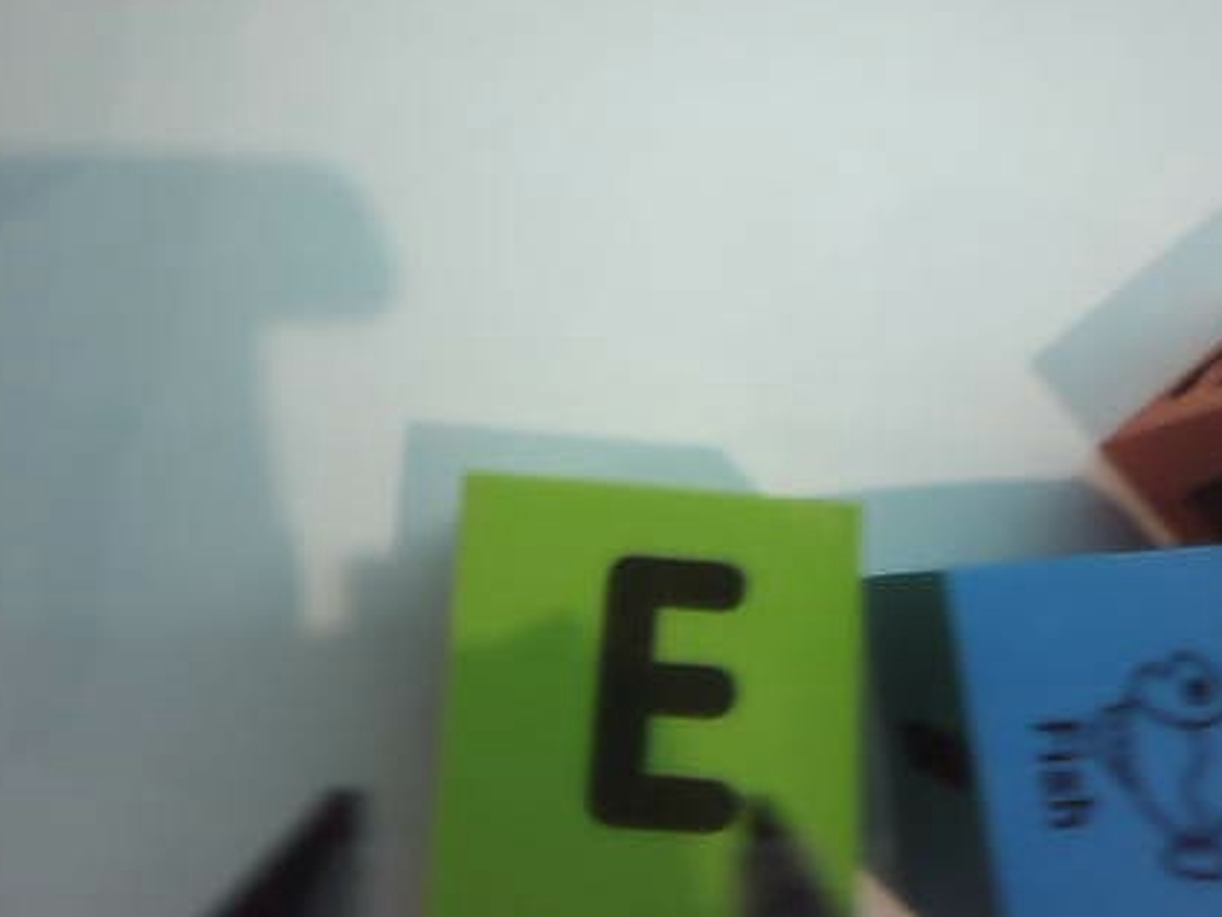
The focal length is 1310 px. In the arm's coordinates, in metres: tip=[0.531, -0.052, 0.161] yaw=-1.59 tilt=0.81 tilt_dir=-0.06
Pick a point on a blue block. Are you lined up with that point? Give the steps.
Blue block: at (1179, 813)
Where the gripper would land if lowered vertically: (570, 802)
Gap right in the picture ≈ 0.071 m
Gap up in the picture ≈ -0.001 m
Picture right, in the arm's axes = (cos(yaw), sin(yaw)) = (cos(-1.59), sin(-1.59)) = (-0.019, -1.000)
Picture up, in the arm's axes = (-sin(yaw), cos(yaw)) = (1.000, -0.019)
Move = gap right × picture right + gap up × picture up = 0.071 × (-0.019, -1.000) + (-0.001) × (1.000, -0.019) = (-0.002, -0.071) m
Goal = tip + move = (0.531, -0.052) + (-0.002, -0.071) = (0.529, -0.123) m
Distance to move = √((-0.002)² + (-0.071)²) = 0.071 m
Lined up (within 0.02 m)? 0.071 ≥ 0.02, so no
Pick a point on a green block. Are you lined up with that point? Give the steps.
Green block: at (715, 602)
Where the gripper would land if lowered vertically: (570, 802)
Gap right in the picture ≈ 0.016 m
Gap up in the picture ≈ 0.022 m
Picture right, in the arm's axes = (cos(yaw), sin(yaw)) = (cos(-1.59), sin(-1.59)) = (-0.019, -1.000)
Picture up, in the arm's axes = (-sin(yaw), cos(yaw)) = (1.000, -0.019)
Move = gap right × picture right + gap up × picture up = 0.016 × (-0.019, -1.000) + 0.022 × (1.000, -0.019) = (0.022, -0.016) m
Goal = tip + move = (0.531, -0.052) + (0.022, -0.016) = (0.553, -0.068) m
Distance to move = √(0.022² + (-0.016)²) = 0.027 m
Lined up (within 0.02 m)? 0.027 ≥ 0.02, so no
